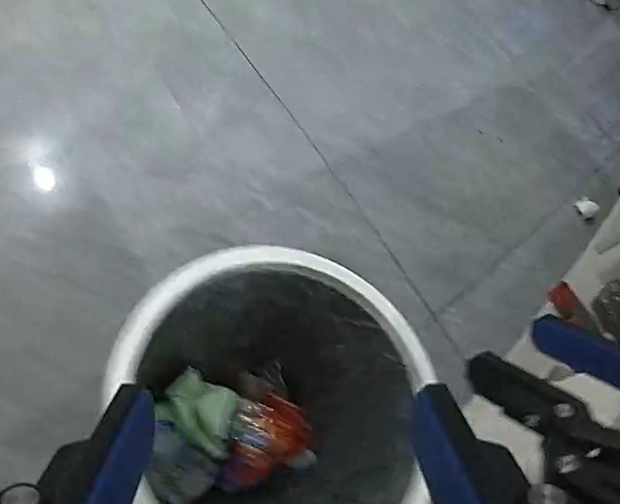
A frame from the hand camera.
Prompt: Which of the spot at x=312, y=224 and the spot at x=441, y=110 is at the greater distance from the camera?
Response: The spot at x=441, y=110

Prompt: Which of the spot at x=364, y=134 and the spot at x=153, y=272 is at the greater distance from the camera?
Response: The spot at x=364, y=134

Prompt: Length of the straight line joining the spot at x=349, y=443 and the spot at x=441, y=110 (cm)?
Response: Approx. 78.1 cm

Prompt: Find the real distance, not the image one, between the spot at x=312, y=224 and the spot at x=215, y=383. (in cm)
Response: Approx. 33.9 cm

Prompt: camera to the spot at x=349, y=443 distance pls
(in cm)
Response: Approx. 46.8 cm

Prompt: depth from camera for the spot at x=371, y=362
(in cm)
Response: Approx. 44.2 cm

Prompt: Estimate the camera's range to the spot at x=215, y=383. (in cm)
Response: Approx. 48.7 cm

